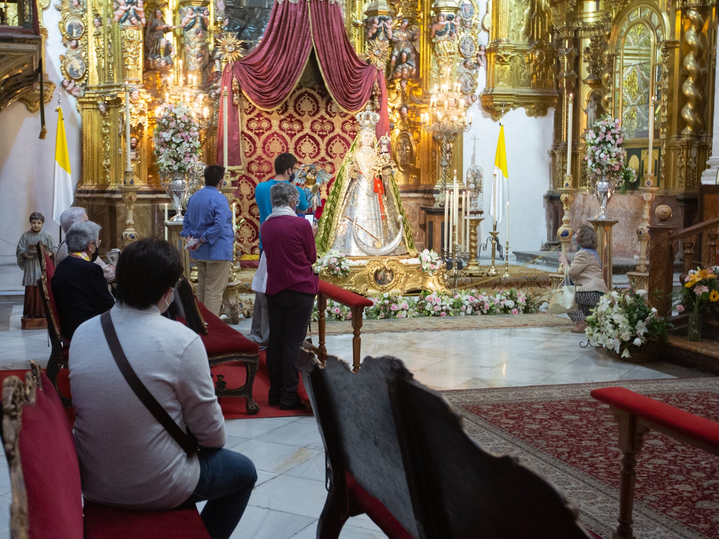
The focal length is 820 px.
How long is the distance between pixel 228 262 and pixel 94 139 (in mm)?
5478

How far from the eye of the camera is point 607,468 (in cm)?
431

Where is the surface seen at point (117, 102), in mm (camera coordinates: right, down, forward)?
(-3473, -2407, 11869)

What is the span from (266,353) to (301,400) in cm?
57

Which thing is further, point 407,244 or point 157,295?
point 407,244

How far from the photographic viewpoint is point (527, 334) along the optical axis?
809cm

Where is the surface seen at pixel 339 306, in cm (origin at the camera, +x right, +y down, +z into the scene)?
(-22, 39, 876)

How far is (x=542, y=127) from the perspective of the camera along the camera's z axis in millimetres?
14539

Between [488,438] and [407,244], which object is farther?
[407,244]

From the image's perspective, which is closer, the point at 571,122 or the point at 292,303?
the point at 292,303

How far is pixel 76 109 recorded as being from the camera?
39.8 ft

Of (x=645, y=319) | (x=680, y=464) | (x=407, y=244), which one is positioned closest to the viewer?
(x=680, y=464)

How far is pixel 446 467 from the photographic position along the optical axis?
78.5 inches

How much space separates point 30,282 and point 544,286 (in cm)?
617

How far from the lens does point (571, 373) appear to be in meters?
6.48

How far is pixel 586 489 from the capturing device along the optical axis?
13.2ft

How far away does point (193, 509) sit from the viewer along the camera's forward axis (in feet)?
8.59

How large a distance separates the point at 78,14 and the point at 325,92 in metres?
3.79

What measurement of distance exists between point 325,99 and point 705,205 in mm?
5831

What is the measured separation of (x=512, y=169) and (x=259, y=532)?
462 inches

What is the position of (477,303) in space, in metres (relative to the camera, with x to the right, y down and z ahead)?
(1.32, 0.38, 9.22)

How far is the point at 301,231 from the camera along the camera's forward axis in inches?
203

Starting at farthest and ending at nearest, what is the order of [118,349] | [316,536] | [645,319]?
1. [645,319]
2. [316,536]
3. [118,349]
